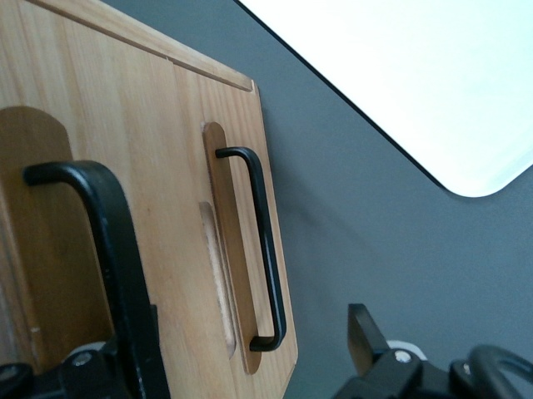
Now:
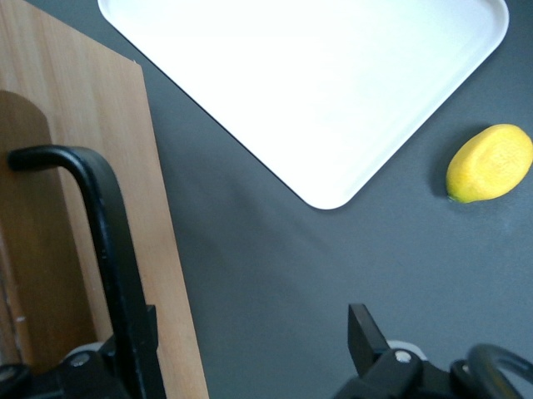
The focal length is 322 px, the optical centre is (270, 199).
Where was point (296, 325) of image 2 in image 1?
[419, 324]
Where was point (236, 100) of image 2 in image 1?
[367, 72]
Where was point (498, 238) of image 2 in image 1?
out of view
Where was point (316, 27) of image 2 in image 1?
out of view
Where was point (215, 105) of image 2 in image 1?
[341, 77]
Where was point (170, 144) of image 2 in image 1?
[287, 121]
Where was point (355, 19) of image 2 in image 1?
out of view
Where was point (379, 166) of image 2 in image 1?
out of view
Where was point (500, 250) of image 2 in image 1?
out of view
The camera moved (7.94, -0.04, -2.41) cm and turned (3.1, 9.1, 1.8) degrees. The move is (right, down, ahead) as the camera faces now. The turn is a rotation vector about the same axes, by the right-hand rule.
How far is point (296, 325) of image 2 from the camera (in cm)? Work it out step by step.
Match in image 1: (419, 324)
Lens distortion: small
With the camera's turn undone = (419, 324) rotated by (-3.1, -9.1, -1.8) degrees = (367, 333)
Shift in x = 367 - 296 = 71 px
Pixels from centre = 367 - 270 = 97 px
Depth = (focal length · move right - pixels from centre · move ahead) / shift = (322 · 7.94 - 97 · (-2.41)) / 71 = (2556.68 - (-233.77)) / 71 = 2790.45 / 71 = 39.3 cm
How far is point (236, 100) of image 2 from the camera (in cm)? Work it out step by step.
Match in image 1: (367, 72)
Lens distortion: small
With the camera's turn undone = (367, 72) rotated by (-3.1, -9.1, -1.8) degrees = (309, 93)
Shift in x = 309 - 236 = 73 px
Pixels from centre = 309 - 270 = 39 px
Depth = (focal length · move right - pixels from centre · move ahead) / shift = (322 · 7.94 - 39 · (-2.41)) / 73 = (2556.68 - (-93.99)) / 73 = 2650.67 / 73 = 36.3 cm
